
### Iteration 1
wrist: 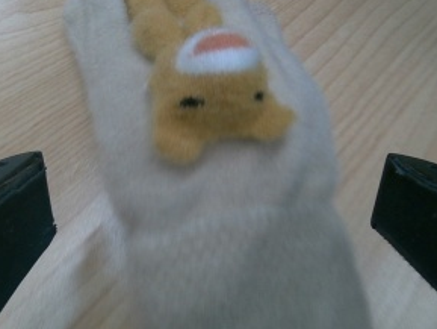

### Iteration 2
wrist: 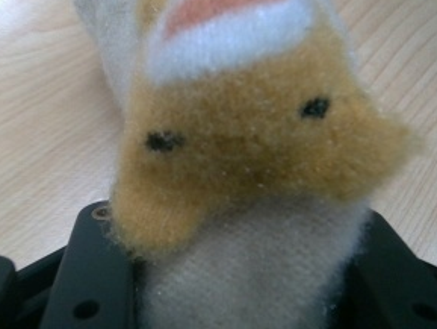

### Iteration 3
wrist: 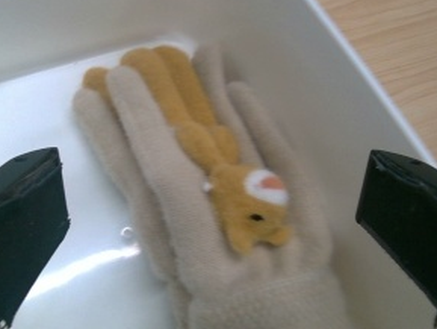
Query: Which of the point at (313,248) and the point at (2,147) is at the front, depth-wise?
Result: the point at (313,248)
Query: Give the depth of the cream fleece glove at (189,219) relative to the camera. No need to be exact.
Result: 15 centimeters
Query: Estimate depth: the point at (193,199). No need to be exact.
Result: 15 centimeters
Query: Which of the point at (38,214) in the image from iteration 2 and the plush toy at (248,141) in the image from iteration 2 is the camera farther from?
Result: the point at (38,214) in the image from iteration 2
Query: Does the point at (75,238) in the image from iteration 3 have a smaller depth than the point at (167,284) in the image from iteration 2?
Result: no
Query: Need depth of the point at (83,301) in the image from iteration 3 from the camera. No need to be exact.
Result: 17 centimeters
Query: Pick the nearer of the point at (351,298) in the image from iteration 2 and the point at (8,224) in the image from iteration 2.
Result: the point at (351,298) in the image from iteration 2
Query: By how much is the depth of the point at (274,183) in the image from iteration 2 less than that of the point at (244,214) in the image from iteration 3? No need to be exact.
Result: 9 centimeters
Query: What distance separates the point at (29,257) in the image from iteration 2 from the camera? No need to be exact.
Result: 12 centimeters
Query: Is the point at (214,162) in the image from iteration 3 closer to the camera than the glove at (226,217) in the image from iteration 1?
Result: no
